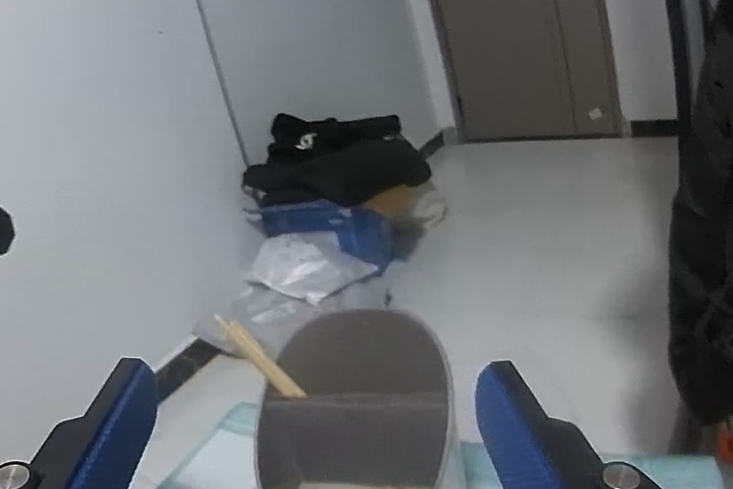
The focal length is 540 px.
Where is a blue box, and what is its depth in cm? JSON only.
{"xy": [364, 232], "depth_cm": 149.4}
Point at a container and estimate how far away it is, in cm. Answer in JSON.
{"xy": [359, 466], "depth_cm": 28.7}
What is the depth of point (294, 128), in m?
1.635
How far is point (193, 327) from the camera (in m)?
1.367
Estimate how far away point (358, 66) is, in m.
2.037
